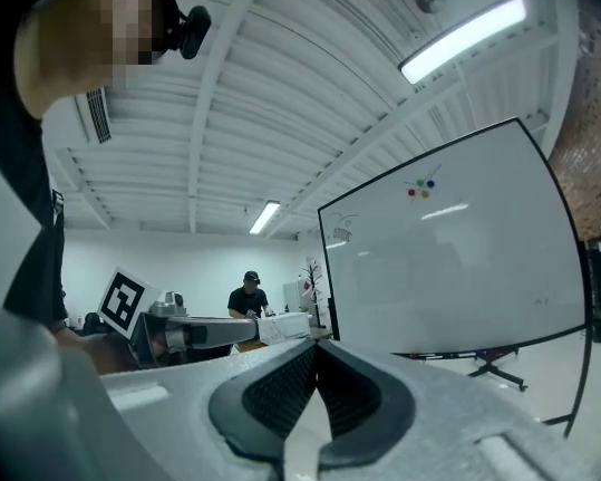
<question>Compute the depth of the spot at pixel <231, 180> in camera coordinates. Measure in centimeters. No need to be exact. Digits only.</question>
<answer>245</answer>
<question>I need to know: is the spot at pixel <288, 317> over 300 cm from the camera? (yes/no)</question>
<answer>no</answer>
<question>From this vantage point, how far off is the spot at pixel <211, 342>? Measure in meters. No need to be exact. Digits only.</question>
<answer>0.16</answer>
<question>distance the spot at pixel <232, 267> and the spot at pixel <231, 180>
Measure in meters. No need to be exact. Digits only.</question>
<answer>1.94</answer>
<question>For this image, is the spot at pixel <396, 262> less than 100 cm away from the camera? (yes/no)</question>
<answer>yes</answer>
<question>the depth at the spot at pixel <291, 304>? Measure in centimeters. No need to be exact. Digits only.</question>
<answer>360</answer>
